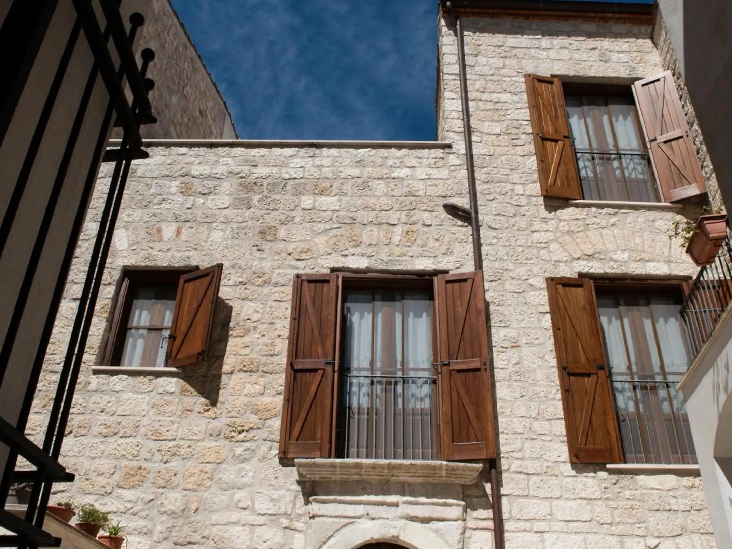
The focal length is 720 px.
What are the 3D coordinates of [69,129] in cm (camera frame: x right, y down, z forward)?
(-99, -49, 239)

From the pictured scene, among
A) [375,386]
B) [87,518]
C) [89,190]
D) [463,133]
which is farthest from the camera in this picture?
[463,133]

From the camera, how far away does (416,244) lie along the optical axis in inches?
311

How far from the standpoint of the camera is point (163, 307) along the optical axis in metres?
7.83

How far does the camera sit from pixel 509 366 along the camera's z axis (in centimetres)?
714

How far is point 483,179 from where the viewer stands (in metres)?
8.37

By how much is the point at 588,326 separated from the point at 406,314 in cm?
185

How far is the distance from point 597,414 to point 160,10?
8.83 meters

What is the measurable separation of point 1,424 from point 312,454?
5.13 metres

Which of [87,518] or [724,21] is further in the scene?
[87,518]

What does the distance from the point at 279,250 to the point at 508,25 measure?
4.69m

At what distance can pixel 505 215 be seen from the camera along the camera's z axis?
8085 millimetres

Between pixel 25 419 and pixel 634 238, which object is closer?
pixel 25 419

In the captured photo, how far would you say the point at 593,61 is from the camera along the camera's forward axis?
31.1ft

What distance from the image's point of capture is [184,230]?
8075 millimetres

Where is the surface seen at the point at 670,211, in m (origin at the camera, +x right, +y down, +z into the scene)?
(3.45, -0.72, 8.15)

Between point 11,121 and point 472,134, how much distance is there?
286 inches

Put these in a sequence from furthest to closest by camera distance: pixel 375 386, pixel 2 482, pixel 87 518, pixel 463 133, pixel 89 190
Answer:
pixel 463 133
pixel 375 386
pixel 87 518
pixel 89 190
pixel 2 482

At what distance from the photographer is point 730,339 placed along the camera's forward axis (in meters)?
4.66

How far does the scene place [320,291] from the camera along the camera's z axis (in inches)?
294

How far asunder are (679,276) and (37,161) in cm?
701

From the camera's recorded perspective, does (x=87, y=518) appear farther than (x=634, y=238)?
No

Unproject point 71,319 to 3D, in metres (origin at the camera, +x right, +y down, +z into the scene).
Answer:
(-3.02, 0.46, 7.36)
